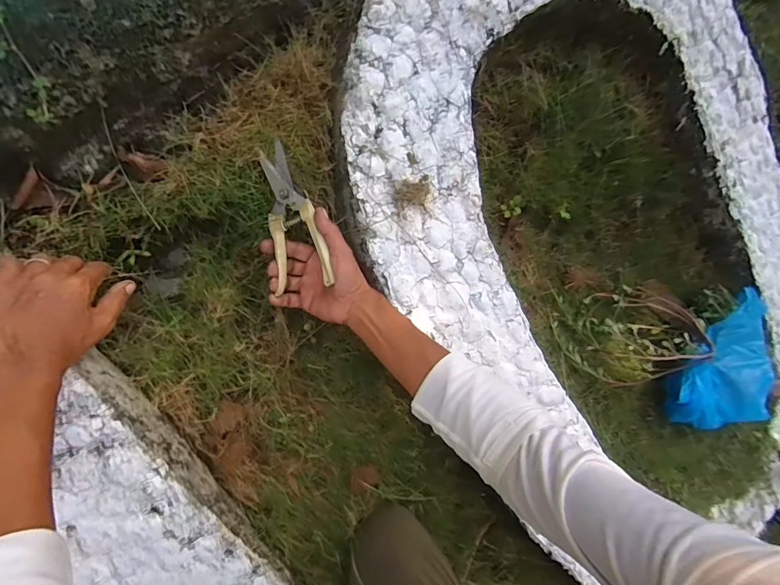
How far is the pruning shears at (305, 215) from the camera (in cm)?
48.1
